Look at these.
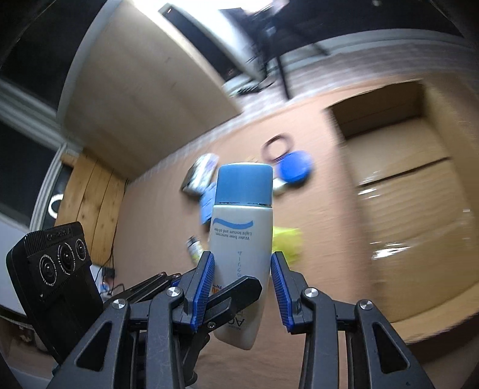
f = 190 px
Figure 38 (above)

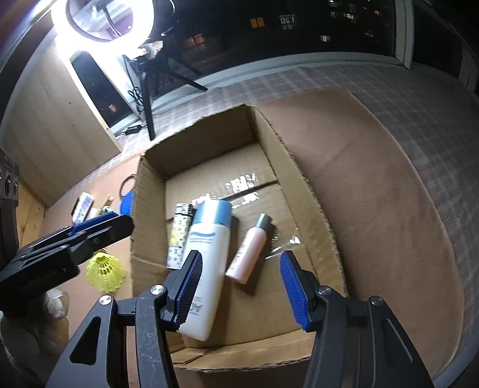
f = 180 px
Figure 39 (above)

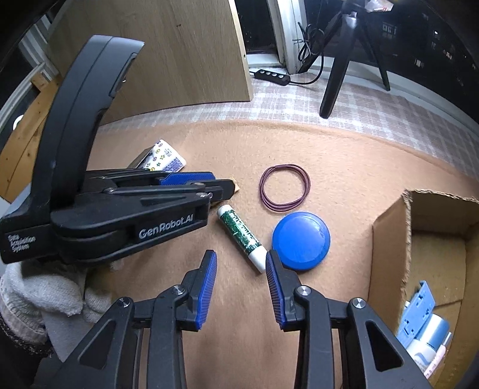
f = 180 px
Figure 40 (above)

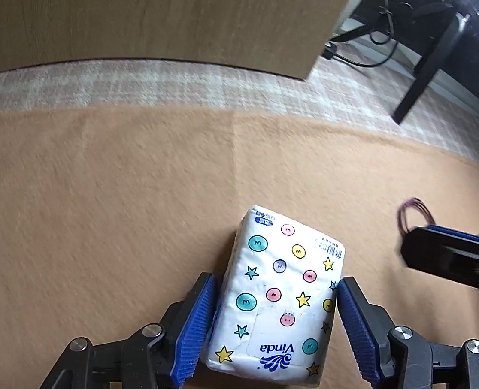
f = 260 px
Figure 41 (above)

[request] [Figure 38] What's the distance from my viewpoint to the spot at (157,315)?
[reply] 2.3 inches.
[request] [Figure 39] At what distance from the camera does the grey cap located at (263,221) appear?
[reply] 7.1 inches.
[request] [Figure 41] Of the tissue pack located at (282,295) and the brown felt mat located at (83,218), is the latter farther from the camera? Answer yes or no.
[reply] Yes.
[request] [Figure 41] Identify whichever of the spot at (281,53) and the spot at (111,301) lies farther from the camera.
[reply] The spot at (281,53).
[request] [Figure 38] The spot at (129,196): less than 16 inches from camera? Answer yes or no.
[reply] No.
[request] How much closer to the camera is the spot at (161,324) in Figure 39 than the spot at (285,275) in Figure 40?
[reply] 1.3 inches.
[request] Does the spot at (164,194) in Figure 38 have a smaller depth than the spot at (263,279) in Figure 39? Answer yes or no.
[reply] No.
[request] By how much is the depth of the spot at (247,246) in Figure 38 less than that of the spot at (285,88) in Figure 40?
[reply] 5.4 inches.
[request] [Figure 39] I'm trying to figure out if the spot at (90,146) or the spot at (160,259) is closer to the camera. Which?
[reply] The spot at (160,259).
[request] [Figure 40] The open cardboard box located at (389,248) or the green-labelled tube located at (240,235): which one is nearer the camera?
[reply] The open cardboard box.
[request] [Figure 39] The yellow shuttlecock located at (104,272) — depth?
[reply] 8.1 inches.
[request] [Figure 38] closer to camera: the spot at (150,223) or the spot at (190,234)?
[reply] The spot at (190,234).
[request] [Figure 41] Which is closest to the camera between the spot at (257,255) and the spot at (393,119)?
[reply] The spot at (257,255).
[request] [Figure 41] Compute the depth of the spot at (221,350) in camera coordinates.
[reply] 3.3 inches.
